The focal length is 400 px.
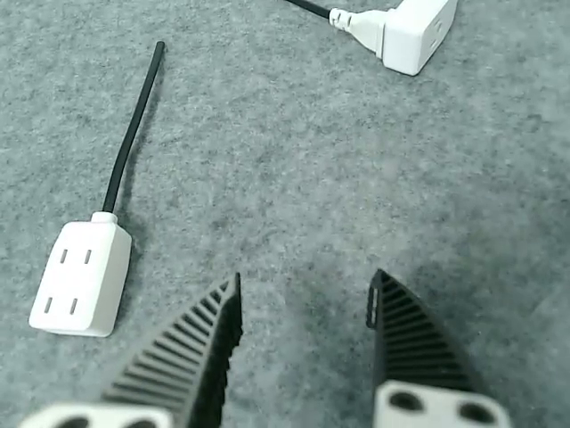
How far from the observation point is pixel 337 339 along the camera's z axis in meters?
0.15

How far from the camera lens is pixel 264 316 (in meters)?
0.16

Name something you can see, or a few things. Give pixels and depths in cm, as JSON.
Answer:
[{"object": "white outlet socket", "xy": [78, 278], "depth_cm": 15.9}]

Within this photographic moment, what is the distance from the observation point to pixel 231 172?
187 millimetres

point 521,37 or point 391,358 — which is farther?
point 521,37

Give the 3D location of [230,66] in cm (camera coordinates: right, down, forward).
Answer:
(-2.4, -7.7, 21.3)

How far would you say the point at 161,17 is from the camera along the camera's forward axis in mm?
237

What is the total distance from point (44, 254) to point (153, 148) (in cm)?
6.9

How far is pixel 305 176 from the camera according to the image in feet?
0.59

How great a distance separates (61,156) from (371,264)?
162mm

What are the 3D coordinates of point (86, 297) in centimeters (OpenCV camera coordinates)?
(-7.3, 3.3, 15.6)

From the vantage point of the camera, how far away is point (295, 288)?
161 mm

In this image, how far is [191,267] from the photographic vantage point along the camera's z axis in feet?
0.56

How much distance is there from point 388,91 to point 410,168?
0.140 ft

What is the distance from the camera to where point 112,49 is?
0.23 m

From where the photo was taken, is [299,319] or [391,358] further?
[299,319]

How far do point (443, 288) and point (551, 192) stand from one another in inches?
2.28
